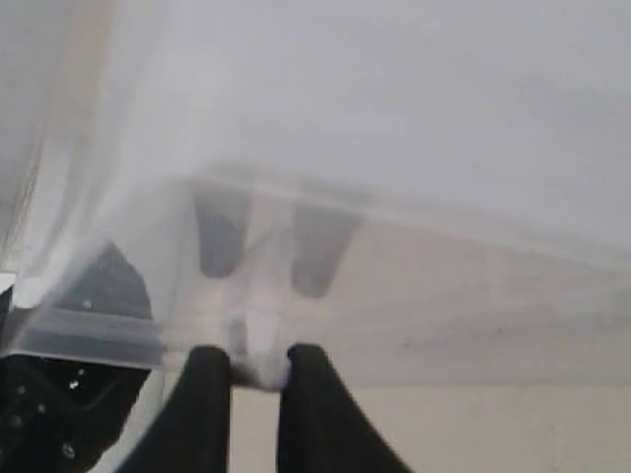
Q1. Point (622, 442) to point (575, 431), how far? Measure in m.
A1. 0.023 meters

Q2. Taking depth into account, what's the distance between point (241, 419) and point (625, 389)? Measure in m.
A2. 0.380 meters

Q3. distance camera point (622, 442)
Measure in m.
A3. 0.279 meters

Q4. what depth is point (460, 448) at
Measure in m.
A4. 0.361 meters

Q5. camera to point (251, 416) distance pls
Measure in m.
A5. 0.589 meters

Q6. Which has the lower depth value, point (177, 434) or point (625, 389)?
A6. point (177, 434)

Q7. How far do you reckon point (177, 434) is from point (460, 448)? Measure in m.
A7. 0.294 meters

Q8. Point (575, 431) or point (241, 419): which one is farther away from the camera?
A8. point (241, 419)

